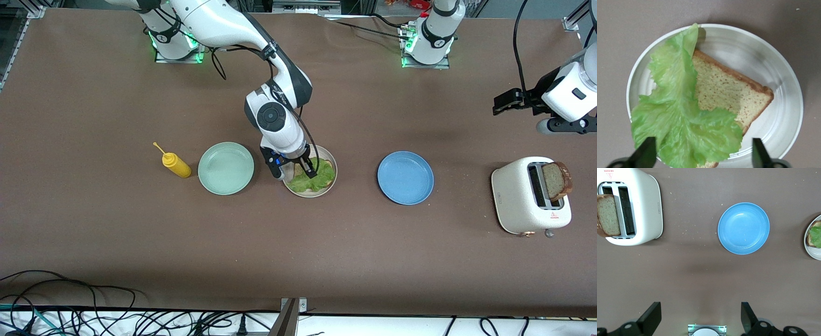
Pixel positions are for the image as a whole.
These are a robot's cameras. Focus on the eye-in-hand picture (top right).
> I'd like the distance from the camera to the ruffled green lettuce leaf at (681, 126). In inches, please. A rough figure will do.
~8in
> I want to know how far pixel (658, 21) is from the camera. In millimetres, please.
~206mm
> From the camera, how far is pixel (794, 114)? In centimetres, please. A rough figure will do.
~20cm
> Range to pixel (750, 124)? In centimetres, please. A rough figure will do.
~21cm
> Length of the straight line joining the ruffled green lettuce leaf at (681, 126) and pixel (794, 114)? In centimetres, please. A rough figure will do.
~13cm
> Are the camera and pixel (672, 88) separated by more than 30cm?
no
